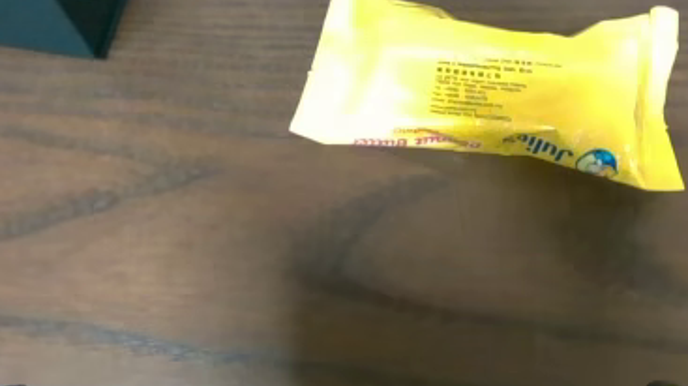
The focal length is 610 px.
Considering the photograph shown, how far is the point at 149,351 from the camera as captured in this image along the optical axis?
194mm

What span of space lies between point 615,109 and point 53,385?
7.92 inches

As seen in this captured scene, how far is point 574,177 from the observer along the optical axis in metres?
0.216

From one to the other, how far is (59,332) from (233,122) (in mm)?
93

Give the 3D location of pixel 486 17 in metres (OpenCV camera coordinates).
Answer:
(0.055, -0.068, 0.240)

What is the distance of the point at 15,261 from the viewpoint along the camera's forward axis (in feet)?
0.669

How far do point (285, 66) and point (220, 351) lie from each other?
10.7 centimetres

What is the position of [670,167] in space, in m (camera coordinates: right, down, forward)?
(0.107, -0.008, 0.203)

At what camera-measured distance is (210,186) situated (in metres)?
0.214

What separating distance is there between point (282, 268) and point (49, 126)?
0.338 ft

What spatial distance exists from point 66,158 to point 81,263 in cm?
4.0

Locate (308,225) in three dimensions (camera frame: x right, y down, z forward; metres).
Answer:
(-0.012, 0.011, 0.209)

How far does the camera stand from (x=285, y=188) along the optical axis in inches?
8.42

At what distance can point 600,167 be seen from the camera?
0.652 feet

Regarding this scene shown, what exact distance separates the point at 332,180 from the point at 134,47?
9.5 centimetres

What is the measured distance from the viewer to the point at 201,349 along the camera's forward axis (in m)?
0.194

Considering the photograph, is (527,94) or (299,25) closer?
(527,94)

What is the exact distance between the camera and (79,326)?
0.196m

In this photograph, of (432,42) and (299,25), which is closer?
(432,42)

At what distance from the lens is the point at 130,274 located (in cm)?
20.3
